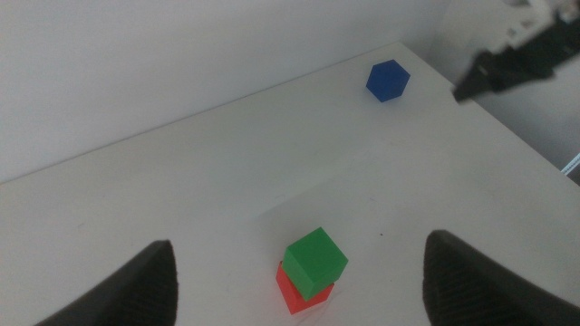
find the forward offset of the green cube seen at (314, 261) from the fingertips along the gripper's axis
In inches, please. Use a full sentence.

Counting only the direction the gripper points, the green cube seen at (314, 261) is ahead of the jaw tips by 10.5 inches.

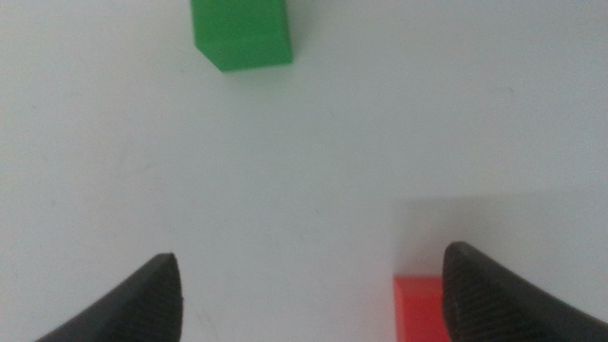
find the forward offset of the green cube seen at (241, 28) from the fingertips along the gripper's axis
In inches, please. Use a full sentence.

Counting only the direction the gripper points, the green cube seen at (241, 28) is ahead of the jaw tips by 6.4 inches.

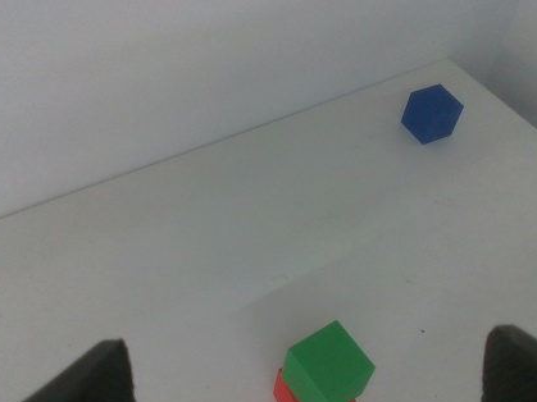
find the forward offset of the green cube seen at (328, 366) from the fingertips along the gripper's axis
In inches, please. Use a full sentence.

Counting only the direction the gripper points, the green cube seen at (328, 366) is ahead of the jaw tips by 10.5 inches.

